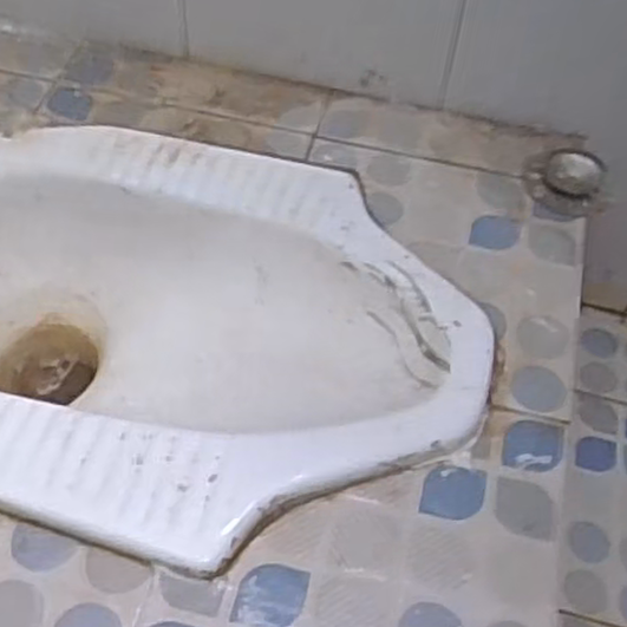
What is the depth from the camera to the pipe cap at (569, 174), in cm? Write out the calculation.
Edges: (542, 174), (605, 174)
Physical size across the view ≈ 5.7 cm
Size in pixels = 605 - 542 = 63 px
Focal length ≈ 860 px
Distance = focal length · physical size / size in pixels = 860 · 5.7 / 63 = 77.8 cm
